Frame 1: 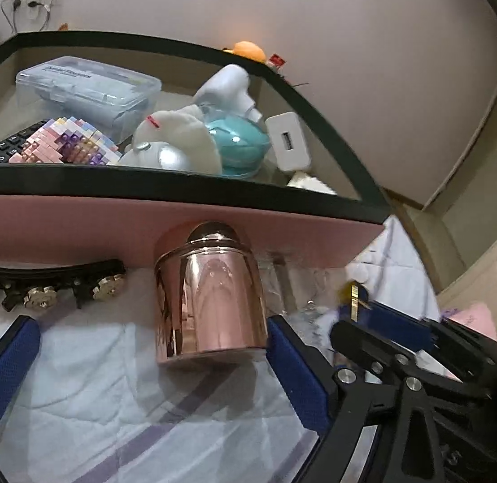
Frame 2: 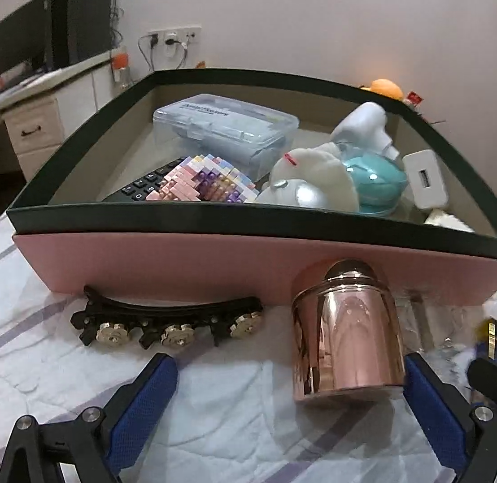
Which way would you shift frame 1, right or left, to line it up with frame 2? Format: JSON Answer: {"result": "right"}
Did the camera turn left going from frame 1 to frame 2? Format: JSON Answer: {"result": "yes"}
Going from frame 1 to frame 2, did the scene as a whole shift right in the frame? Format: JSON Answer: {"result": "yes"}
